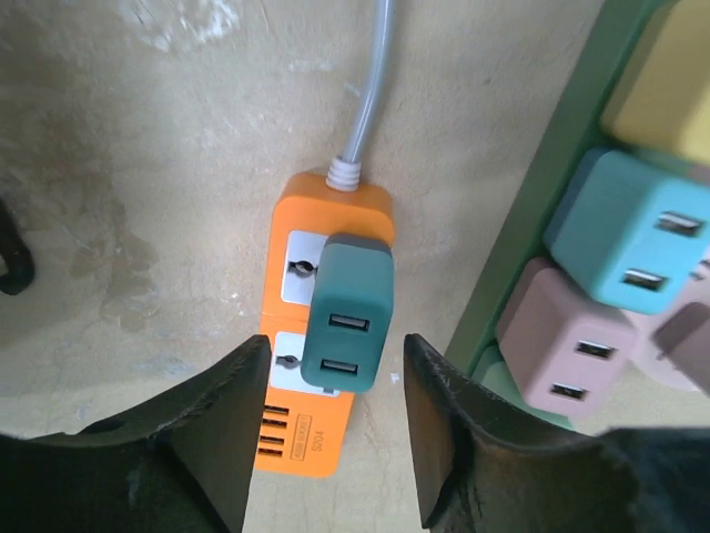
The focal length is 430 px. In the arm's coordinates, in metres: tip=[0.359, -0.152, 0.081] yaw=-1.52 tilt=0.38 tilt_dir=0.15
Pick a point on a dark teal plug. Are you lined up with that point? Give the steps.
Dark teal plug: at (347, 315)
Spot straight below the gripper: (336, 342)
Offset right in the picture ~ 0.005 m
Offset up in the picture ~ 0.016 m
Picture right, in the arm's axes = (cos(yaw), sin(yaw)) = (cos(-1.52), sin(-1.52)) = (0.051, -0.999)
Picture up, in the arm's axes = (-sin(yaw), cos(yaw)) = (0.999, 0.051)
Move = offset right * picture right + offset up * picture up = 0.005 * (0.051, -0.999) + 0.016 * (0.999, 0.051) = (0.016, -0.004) m
Target = tip + move = (0.359, -0.152) + (0.016, -0.004) = (0.375, -0.156) m
Length of the move = sqrt(0.016**2 + (-0.004)**2) = 0.016 m
Lined up (within 0.02 m)? 0.016 < 0.02, so yes
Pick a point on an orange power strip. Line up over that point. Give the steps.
Orange power strip: at (317, 435)
Spot straight below the gripper: (336, 342)
Offset right in the picture ~ -0.014 m
Offset up in the picture ~ -0.086 m
Picture right, in the arm's axes = (cos(yaw), sin(yaw)) = (cos(-1.52), sin(-1.52)) = (0.051, -0.999)
Picture up, in the arm's axes = (-sin(yaw), cos(yaw)) = (0.999, 0.051)
Move = offset right * picture right + offset up * picture up = -0.014 * (0.051, -0.999) + (-0.086) * (0.999, 0.051) = (-0.087, 0.010) m
Target = tip + move = (0.359, -0.152) + (-0.087, 0.010) = (0.272, -0.142) m
Length of the move = sqrt((-0.087)**2 + 0.010**2) = 0.088 m
Lined up before moving (within 0.02 m)? 0.088 >= 0.02, so no
